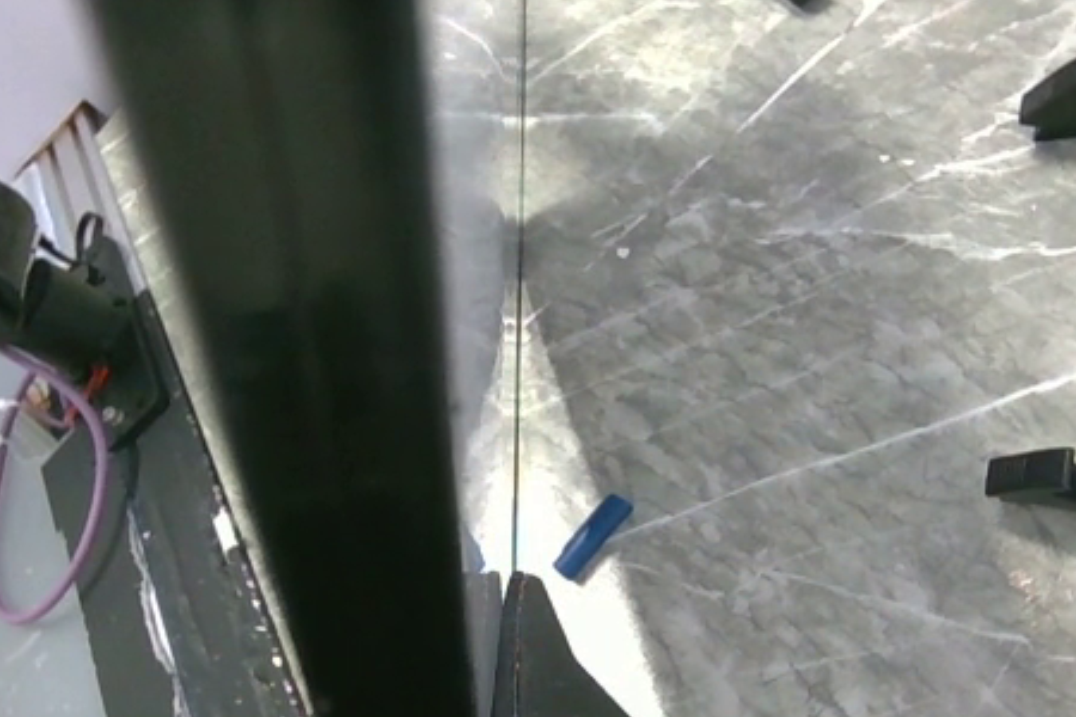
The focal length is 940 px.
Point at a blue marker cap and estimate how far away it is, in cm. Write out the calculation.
Pixel: (613, 510)
Opposite edges: (562, 572), (623, 499)
Apparent size = sqrt((623 - 562)^2 + (572 - 499)^2) = 95 px
Actual size ≈ 4.0 cm
Distance from the camera = focal length * actual size / apparent size = 940 * 4.0 / 95 = 39.6 cm
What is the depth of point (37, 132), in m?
0.819
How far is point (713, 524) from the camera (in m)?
0.375
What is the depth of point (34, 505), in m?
0.631
